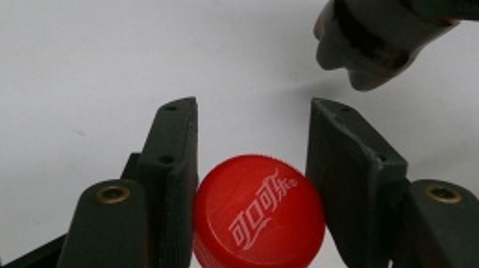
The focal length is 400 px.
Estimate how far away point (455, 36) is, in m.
0.429
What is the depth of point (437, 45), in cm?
40.4
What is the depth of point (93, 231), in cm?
6.5
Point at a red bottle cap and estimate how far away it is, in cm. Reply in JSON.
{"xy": [259, 222], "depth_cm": 8.8}
